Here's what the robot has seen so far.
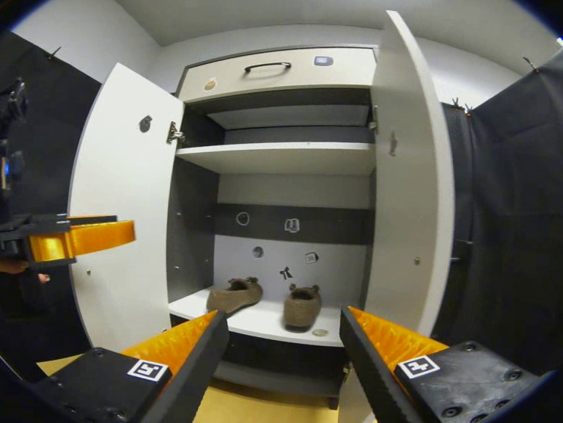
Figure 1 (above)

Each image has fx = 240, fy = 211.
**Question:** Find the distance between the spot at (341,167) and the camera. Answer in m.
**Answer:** 0.605 meters

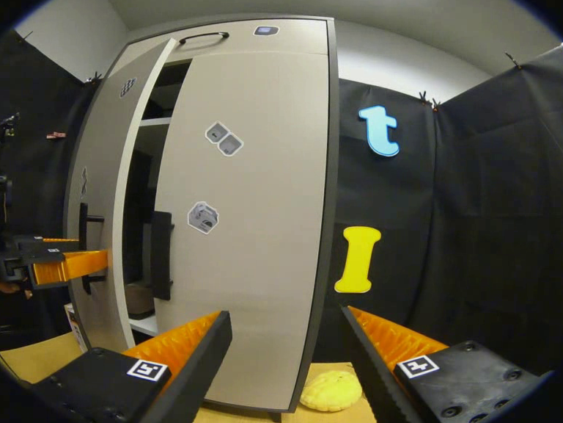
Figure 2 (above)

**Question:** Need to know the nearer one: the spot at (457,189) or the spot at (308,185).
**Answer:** the spot at (308,185)

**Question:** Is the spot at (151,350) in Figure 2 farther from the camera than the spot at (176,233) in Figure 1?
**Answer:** no

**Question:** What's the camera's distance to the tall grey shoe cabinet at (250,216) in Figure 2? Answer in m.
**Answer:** 0.319 meters

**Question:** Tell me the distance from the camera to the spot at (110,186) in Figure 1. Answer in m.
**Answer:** 0.352 meters

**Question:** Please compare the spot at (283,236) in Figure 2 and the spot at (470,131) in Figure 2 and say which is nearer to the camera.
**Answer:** the spot at (283,236) in Figure 2

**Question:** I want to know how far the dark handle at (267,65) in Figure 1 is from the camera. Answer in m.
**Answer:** 0.491 meters

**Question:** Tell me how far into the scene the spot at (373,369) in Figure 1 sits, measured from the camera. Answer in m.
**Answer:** 0.073 meters

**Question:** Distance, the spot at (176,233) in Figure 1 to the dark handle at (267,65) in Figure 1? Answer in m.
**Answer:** 0.556 meters

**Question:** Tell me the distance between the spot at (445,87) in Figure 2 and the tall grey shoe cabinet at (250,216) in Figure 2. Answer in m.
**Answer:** 1.381 meters

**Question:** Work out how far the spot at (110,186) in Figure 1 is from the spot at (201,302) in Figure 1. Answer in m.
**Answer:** 0.419 meters

